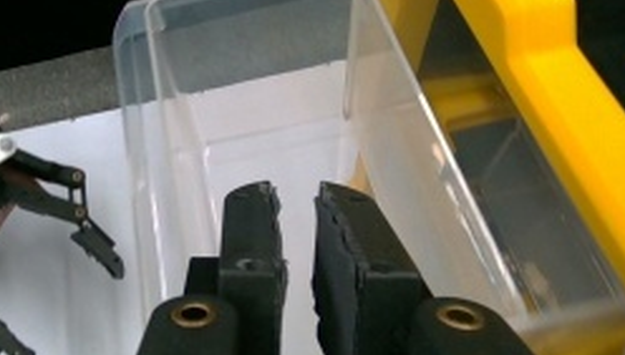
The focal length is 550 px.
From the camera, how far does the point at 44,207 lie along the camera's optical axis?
31.0 centimetres

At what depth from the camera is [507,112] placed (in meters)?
0.248

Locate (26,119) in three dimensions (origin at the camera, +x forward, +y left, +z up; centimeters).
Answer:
(114.1, 63.1, 12.9)

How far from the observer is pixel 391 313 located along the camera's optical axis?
75 mm

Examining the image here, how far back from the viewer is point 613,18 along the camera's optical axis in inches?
5.55

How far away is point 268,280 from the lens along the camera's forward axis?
0.073m

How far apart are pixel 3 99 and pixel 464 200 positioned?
50.14 inches

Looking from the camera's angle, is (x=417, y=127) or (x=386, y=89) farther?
(x=386, y=89)

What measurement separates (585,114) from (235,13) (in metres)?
0.105

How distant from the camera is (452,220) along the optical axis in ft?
0.470

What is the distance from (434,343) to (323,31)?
15.2 centimetres

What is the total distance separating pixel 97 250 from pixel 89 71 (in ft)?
3.353

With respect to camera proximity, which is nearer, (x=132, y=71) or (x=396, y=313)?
(x=396, y=313)

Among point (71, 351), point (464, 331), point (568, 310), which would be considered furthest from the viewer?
point (71, 351)

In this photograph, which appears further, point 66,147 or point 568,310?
point 66,147

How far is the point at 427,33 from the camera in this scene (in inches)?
8.39

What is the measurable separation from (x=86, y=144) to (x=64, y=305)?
0.150 m

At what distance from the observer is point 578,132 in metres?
0.126

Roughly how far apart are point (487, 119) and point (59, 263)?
13.48 inches

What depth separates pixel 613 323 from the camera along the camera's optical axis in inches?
4.93

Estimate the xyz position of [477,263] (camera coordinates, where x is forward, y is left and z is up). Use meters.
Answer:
(0.136, -0.039, -0.020)

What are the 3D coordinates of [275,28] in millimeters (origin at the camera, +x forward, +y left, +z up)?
(189, 13, 51)

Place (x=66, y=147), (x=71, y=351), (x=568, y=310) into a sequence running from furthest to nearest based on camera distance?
(x=66, y=147) → (x=71, y=351) → (x=568, y=310)
